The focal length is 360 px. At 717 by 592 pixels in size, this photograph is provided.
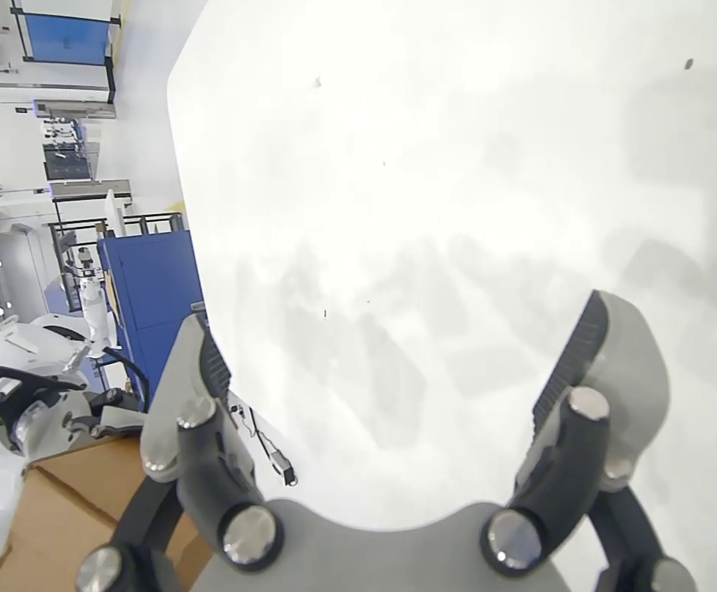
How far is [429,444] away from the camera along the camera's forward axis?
0.924 ft

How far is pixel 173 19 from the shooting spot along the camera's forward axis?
2.69 m

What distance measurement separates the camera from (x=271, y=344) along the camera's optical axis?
0.50 metres

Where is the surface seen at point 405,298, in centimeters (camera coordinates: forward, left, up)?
(26.7, -3.9, -0.1)

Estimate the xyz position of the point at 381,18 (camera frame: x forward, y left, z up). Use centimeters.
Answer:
(23.0, -1.7, 18.5)

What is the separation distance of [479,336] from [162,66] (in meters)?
3.96

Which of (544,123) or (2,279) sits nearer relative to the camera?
(544,123)

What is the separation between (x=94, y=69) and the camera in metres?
4.57

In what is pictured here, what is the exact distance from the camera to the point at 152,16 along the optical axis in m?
3.13

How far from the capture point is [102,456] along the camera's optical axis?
219 millimetres

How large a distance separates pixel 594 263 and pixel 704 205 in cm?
4.6

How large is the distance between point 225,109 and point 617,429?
528mm

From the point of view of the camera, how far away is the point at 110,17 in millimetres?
4015

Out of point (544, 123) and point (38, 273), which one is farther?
point (38, 273)

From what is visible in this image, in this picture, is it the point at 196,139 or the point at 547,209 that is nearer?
the point at 547,209

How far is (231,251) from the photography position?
1.811 feet

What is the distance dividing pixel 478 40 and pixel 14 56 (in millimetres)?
6313
